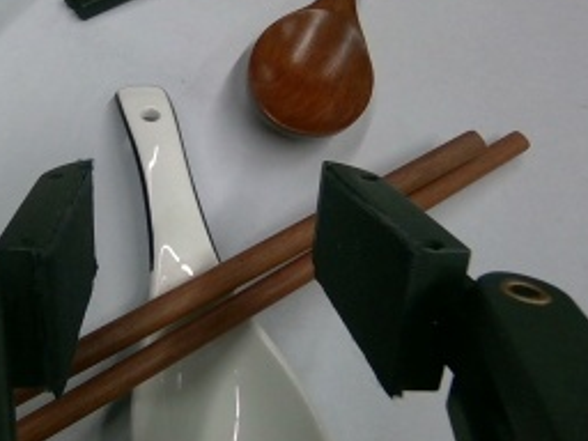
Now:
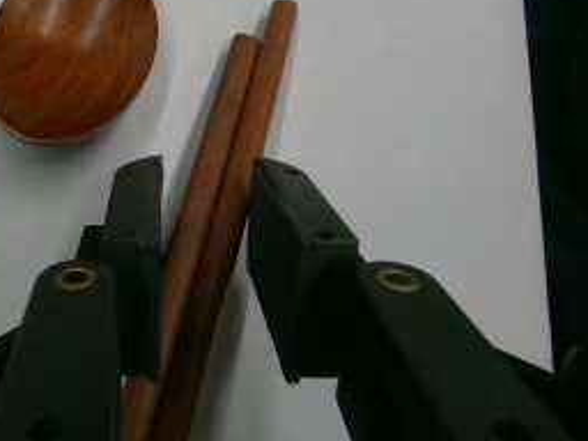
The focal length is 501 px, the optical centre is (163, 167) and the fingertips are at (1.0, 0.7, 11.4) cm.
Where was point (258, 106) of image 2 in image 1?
[452, 181]
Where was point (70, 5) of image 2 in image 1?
[314, 46]
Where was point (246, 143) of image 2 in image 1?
[425, 197]
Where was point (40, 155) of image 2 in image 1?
[264, 145]
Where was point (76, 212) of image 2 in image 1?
[288, 192]
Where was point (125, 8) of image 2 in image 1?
[348, 61]
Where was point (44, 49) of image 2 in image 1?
[288, 71]
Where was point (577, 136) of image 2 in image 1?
out of view
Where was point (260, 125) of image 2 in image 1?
[446, 192]
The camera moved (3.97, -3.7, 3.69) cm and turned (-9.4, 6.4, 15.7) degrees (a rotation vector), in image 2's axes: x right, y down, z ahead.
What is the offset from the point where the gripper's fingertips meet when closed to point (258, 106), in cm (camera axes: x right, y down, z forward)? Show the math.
Match in image 1: (452, 181)
Lens distortion: small
With the camera's turn undone = (452, 181) rotated by (9.4, -6.4, -15.7) degrees = (370, 32)
Shift in x = 370 - 258 = 112 px
Pixels from centre = 370 - 163 = 207 px
Depth = (focal length × move right - pixels from centre × move ahead) / shift = (501 × 3.97 - 207 × 3.69) / 112 = (1988.97 - 763.83) / 112 = 1225.14 / 112 = 10.9 cm
Right of the camera = (x - centre x) × depth / focal length = (258 - 163) × 10.9 / 501 = 2.1 cm
Down from the camera = (y - centre y) × depth / focal length = (106 - 167) × 10.9 / 501 = -1.3 cm
From the fingertips = (right, down, depth) - fingertips = (2.1, -1.3, 10.9) - (1.0, 0.7, 11.4) = (1.1, -2.0, -0.5) cm
Between the fingers? no
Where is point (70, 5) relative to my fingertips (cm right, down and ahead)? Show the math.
Match in image 1: (314, 46)
Lens distortion: small
With the camera's turn undone = (314, 46) rotated by (9.4, -6.4, -15.7) degrees = (212, -71)
Shift in x = 212 - 70 = 142 px
Pixels from centre = 212 - 163 = 49 px
Depth = (focal length × move right - pixels from centre × move ahead) / shift = (501 × 3.97 - 49 × 3.69) / 142 = (1988.97 - 180.81) / 142 = 1808.16 / 142 = 12.7 cm
Right of the camera = (x - centre x) × depth / focal length = (70 - 163) × 12.7 / 501 = -2.4 cm
Down from the camera = (y - centre y) × depth / focal length = (5 - 167) × 12.7 / 501 = -4.1 cm
From the fingertips = (right, down, depth) - fingertips = (-2.4, -4.1, 12.7) - (1.0, 0.7, 11.4) = (-3.4, -4.8, 1.3) cm
Between the fingers? no
